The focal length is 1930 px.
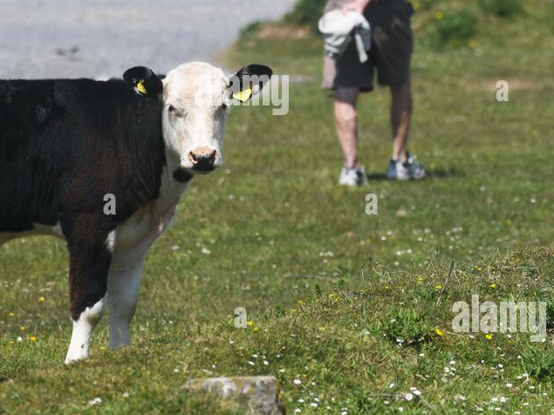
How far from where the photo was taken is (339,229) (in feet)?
46.6

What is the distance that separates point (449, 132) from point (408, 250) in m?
6.47

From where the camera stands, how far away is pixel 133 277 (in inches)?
381

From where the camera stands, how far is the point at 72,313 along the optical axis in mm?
9315

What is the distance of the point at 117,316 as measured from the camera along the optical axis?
969 centimetres

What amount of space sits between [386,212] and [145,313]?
3.73m

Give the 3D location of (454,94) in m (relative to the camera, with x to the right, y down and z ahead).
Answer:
(2.07, -1.31, 22.40)

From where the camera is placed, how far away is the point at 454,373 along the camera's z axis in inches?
368

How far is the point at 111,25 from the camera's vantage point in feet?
103

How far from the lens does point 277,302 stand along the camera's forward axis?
38.2 feet

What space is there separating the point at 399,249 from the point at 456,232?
87 centimetres

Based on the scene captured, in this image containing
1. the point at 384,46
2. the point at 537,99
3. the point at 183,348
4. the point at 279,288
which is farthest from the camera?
the point at 537,99

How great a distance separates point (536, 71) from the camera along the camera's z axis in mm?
24140

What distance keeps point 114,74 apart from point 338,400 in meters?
16.1

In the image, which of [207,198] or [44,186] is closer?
[44,186]

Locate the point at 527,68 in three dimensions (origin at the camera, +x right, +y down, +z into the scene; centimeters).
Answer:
(316, -176, 2437)

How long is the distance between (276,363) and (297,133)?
1031 cm

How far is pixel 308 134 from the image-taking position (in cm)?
1918

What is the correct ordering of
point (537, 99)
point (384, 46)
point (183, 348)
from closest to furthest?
point (183, 348)
point (384, 46)
point (537, 99)

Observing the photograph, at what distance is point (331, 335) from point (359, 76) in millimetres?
6497

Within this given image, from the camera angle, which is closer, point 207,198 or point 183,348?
point 183,348

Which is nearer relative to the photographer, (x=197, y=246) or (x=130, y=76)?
(x=130, y=76)

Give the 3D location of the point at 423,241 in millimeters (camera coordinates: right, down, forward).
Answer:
(1020, 239, 13462)
